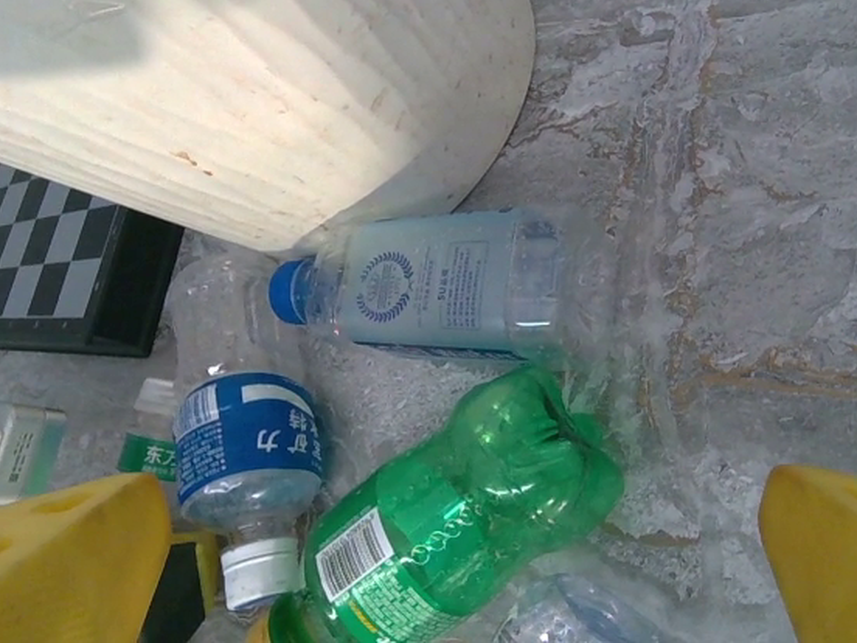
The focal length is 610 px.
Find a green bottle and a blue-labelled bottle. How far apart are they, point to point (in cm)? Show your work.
Green bottle: pixel (457, 519), depth ≈ 19.6 cm
Blue-labelled bottle: pixel (246, 457), depth ≈ 25.4 cm
Gap in the image plane ≈ 8.9 cm
Depth gap = 25.4 - 19.6 = 5.8 cm
Straight-line distance = sqrt(gap in the image plane^2 + depth gap^2) = sqrt(8.9^2 + 5.8^2) = 10.6 cm
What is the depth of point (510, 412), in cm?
19.8
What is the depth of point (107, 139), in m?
0.200
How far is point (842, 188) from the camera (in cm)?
21.6
